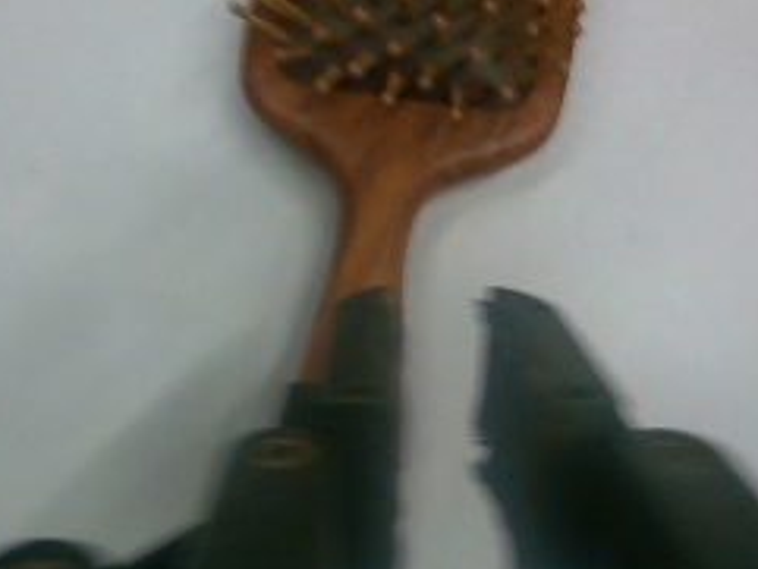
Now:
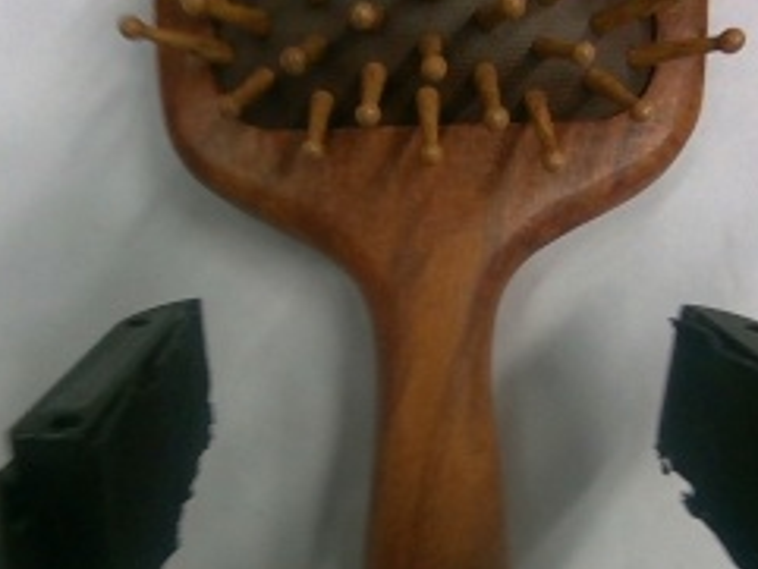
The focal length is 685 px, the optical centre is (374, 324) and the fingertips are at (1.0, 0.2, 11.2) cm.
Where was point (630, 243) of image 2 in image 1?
[516, 207]
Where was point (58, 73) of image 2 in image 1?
[178, 42]
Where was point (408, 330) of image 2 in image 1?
[360, 212]
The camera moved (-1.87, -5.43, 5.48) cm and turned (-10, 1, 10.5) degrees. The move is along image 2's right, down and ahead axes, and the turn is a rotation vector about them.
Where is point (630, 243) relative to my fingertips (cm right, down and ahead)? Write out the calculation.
In image 1: (516, 207)
Lens distortion: small
With the camera's turn undone = (516, 207) rotated by (10, -1, -10.5) degrees = (474, 56)
Parallax in y = 56 - 243 = -187 px
Pixels from centre = 56 - 324 = -268 px
Depth = (focal length · move down - pixels from centre · move ahead) / parallax = (685 · (-5.43) - (-268) · 5.48) / (-187) = (-3719.55 - (-1468.64)) / (-187) = -2250.91 / (-187) = 12.0 cm
Right of the camera = (x - centre x) · depth / focal length = (630 - 374) · 12.0 / 685 = 4.5 cm
Down from the camera = (y - centre y) · depth / focal length = (243 - 324) · 12.0 / 685 = -1.4 cm
From the fingertips = (right, down, depth) - fingertips = (4.5, -1.4, 12.0) - (1.0, 0.2, 11.2) = (3.5, -1.6, 0.8) cm
Between the fingers? maybe
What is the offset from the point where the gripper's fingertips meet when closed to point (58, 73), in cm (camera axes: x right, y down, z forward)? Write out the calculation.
In image 1: (178, 42)
Lens distortion: small
With the camera's turn undone = (178, 42) rotated by (10, -1, -10.5) degrees = (82, -64)
Parallax in y = -64 - 73 = -137 px
Pixels from centre = -64 - 324 = -388 px
Depth = (focal length · move down - pixels from centre · move ahead) / parallax = (685 · (-5.43) - (-388) · 5.48) / (-137) = (-3719.55 - (-2126.24)) / (-137) = -1593.31 / (-137) = 11.6 cm
Right of the camera = (x - centre x) · depth / focal length = (58 - 374) · 11.6 / 685 = -5.4 cm
Down from the camera = (y - centre y) · depth / focal length = (73 - 324) · 11.6 / 685 = -4.3 cm
From the fingertips = (right, down, depth) - fingertips = (-5.4, -4.3, 11.6) - (1.0, 0.2, 11.2) = (-6.4, -4.5, 0.4) cm
Between the fingers? no
